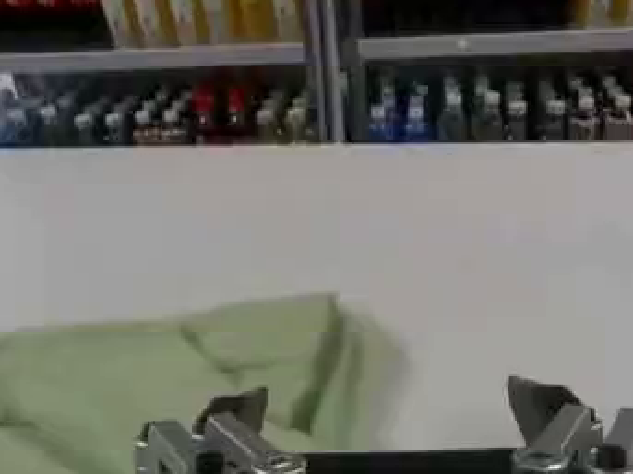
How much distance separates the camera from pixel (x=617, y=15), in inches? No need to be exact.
It's roughly 46 inches from the lens.
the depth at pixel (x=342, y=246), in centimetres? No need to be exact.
Pixel (x=342, y=246) sits about 47 centimetres away.
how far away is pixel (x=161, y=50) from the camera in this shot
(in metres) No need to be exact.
Approximately 1.35 metres.
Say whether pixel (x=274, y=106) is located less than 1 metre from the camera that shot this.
No.
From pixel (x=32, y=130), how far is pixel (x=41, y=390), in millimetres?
It's about 1282 millimetres.
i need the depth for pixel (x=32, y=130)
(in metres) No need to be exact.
I'd say 1.50 metres.
